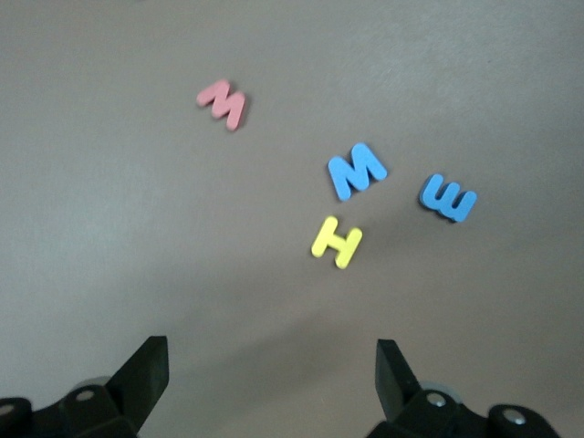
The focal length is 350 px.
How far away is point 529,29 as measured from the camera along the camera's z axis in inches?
9.60

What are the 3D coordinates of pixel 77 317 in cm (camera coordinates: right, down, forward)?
(-18.1, 7.8, 29.1)

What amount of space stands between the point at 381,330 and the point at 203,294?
0.15m

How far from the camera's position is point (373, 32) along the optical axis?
0.817 ft

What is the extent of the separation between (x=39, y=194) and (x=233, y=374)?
0.695ft

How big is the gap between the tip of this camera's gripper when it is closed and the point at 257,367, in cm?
13.9

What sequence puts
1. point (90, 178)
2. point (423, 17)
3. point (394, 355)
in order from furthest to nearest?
1. point (90, 178)
2. point (423, 17)
3. point (394, 355)

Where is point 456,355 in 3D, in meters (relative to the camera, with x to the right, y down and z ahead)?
(0.129, 0.106, 0.280)

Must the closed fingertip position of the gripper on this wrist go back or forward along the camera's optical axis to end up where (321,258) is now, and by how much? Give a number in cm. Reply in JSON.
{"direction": "forward", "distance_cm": 11.0}

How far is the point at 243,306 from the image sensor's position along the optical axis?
11.14 inches

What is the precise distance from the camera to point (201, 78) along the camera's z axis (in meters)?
0.26

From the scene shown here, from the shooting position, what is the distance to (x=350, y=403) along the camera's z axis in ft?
0.95

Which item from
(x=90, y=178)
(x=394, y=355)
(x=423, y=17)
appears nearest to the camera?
(x=394, y=355)

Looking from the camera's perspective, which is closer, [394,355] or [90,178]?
[394,355]

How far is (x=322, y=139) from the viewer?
10.28 inches

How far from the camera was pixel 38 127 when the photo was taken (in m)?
0.27

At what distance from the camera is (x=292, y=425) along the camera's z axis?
0.30 metres

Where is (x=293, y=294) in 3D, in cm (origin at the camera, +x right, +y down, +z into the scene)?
(-0.1, 5.6, 28.0)

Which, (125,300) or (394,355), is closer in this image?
(394,355)

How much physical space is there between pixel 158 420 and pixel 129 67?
0.944 feet

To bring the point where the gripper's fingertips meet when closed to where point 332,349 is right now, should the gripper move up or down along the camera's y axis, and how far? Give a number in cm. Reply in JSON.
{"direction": "down", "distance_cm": 4.0}

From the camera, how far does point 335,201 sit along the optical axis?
267 millimetres

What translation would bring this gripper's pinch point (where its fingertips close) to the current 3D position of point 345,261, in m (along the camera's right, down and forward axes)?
(0.048, -0.033, 0.102)

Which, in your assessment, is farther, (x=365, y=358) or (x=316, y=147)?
(x=365, y=358)

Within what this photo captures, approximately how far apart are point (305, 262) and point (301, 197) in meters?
0.05

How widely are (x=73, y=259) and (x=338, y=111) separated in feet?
0.79

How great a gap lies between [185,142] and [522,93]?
24.7cm
